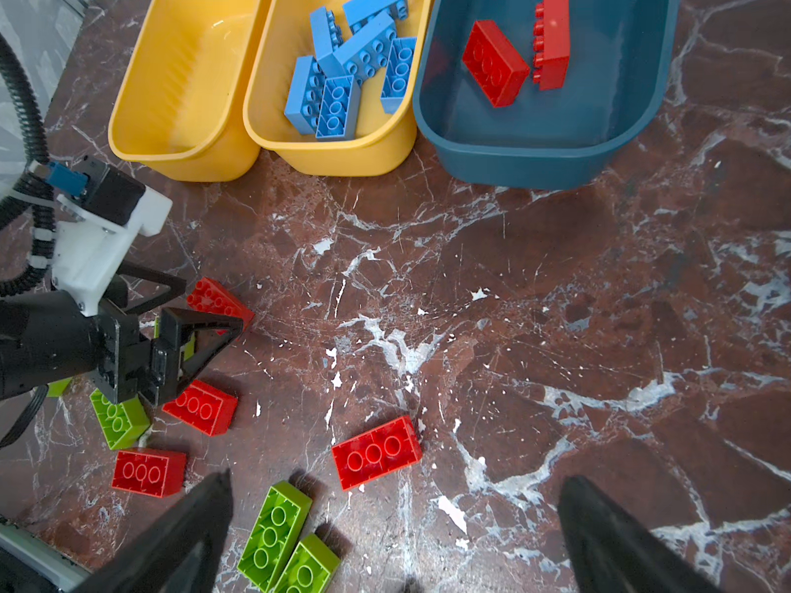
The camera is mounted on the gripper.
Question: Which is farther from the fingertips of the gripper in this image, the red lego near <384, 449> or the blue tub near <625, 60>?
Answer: the blue tub

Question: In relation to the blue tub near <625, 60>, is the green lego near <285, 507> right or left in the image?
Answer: left

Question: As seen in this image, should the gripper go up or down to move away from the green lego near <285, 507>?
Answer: up

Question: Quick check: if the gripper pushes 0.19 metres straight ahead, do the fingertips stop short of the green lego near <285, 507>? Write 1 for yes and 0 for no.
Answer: 0

